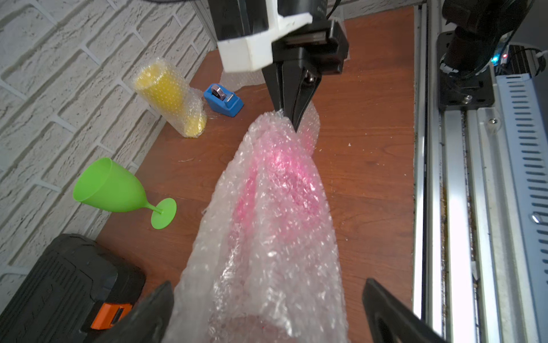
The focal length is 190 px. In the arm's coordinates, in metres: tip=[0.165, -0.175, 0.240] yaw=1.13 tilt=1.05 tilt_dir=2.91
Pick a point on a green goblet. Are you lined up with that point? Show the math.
Green goblet: pixel (109, 188)
Going straight down, the gripper lands at: (325, 294)
Gap right in the image ≈ -0.326 m
Gap up in the image ≈ 0.148 m
Image right, in the arm's axes = (cos(yaw), sin(yaw)) = (cos(1.13), sin(1.13)) = (0.427, 0.904)
Image up, in the arm's axes = (-sin(yaw), cos(yaw)) = (-0.904, 0.427)
Move = gap right × image right + gap up × image up = -0.326 × (0.427, 0.904) + 0.148 × (-0.904, 0.427) = (-0.273, -0.232) m
Goal = tip + move = (0.165, -0.175) + (-0.273, -0.232) = (-0.108, -0.407) m
Distance to move = √((-0.273)² + (-0.232)²) = 0.358 m
Lined up (within 0.02 m)? 0.358 ≥ 0.02, so no
